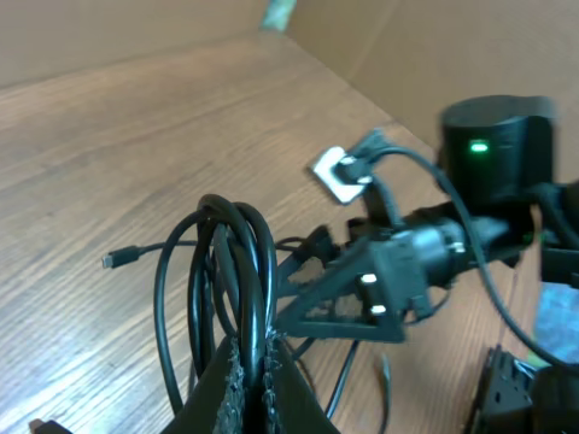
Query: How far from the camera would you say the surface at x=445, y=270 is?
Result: 29.2 centimeters
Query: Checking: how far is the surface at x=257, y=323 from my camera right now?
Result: 9.1 centimeters
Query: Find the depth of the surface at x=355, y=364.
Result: 48.2 centimeters
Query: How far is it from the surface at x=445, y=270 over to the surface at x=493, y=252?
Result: 4.1 centimeters
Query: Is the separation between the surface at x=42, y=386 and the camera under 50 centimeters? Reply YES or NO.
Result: YES
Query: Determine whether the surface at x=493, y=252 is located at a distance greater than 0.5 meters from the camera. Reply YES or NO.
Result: NO
